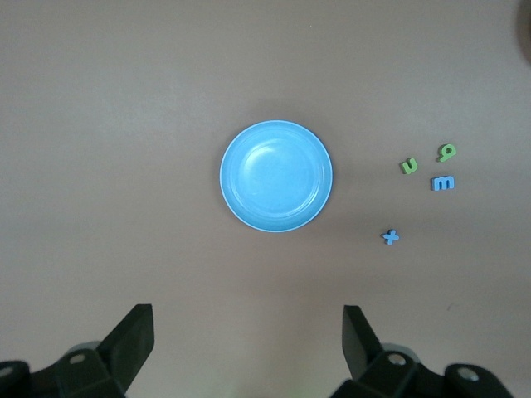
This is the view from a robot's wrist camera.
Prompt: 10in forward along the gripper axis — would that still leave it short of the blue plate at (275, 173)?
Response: Yes

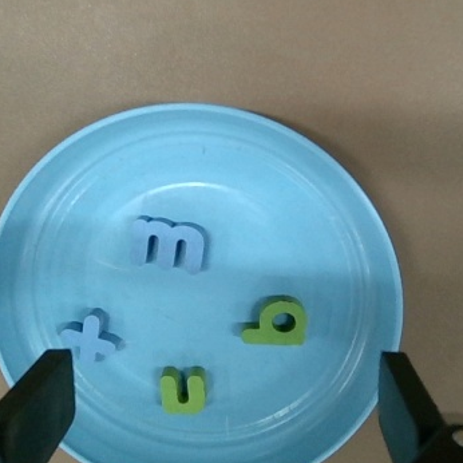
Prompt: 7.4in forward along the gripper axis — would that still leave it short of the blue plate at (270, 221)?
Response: No

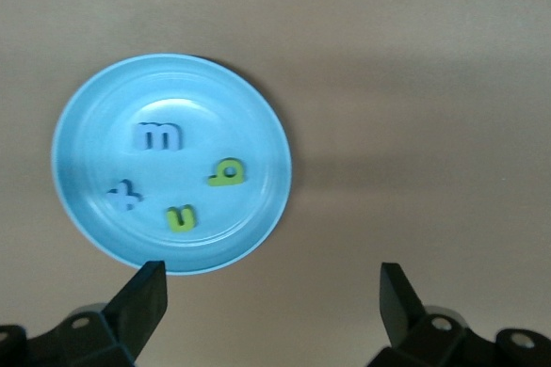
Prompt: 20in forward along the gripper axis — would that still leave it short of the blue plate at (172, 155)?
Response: No

